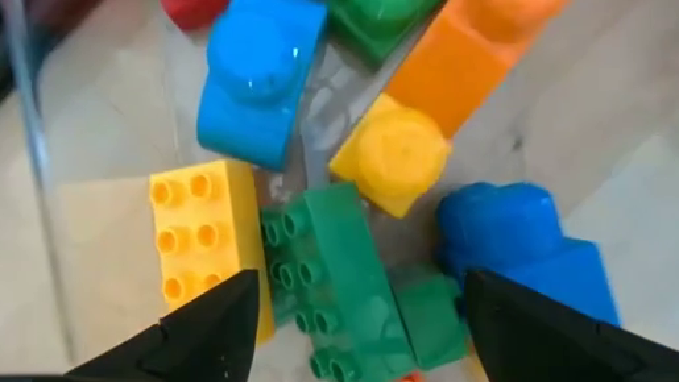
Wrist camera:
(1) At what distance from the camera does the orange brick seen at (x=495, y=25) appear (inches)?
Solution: 5.5 inches or so.
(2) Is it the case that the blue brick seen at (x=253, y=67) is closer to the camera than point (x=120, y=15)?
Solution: Yes
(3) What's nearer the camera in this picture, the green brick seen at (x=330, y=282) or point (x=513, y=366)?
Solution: That would be point (x=513, y=366).
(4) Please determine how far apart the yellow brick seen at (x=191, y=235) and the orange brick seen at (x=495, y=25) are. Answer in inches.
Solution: Around 4.7 inches, point to point.
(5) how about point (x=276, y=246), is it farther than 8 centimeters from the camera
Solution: Yes
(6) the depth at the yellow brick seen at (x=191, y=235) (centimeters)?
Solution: Roughly 14.1 centimeters.
